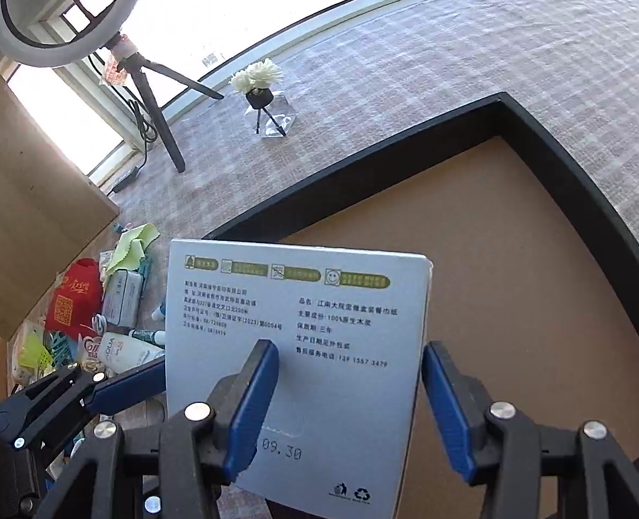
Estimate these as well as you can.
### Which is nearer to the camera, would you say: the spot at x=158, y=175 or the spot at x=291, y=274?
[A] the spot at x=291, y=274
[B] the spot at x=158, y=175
A

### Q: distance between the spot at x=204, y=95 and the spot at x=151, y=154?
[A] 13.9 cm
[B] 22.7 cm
A

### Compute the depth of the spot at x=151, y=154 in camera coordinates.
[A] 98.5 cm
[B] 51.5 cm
B

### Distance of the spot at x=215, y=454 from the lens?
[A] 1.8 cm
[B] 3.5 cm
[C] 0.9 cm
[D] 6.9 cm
D

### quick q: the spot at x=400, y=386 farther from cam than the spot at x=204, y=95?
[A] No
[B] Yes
A

